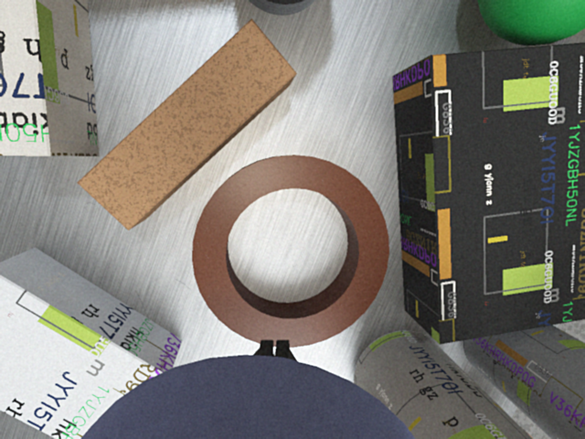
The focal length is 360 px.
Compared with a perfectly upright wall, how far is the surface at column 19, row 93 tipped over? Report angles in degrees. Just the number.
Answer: 90
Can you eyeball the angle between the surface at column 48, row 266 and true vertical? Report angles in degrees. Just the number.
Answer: 0
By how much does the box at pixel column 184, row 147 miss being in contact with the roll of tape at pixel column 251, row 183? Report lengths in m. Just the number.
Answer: 0.015
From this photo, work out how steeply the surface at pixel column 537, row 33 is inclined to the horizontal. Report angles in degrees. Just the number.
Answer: 77
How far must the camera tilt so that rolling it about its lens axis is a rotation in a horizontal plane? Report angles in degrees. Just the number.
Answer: 12
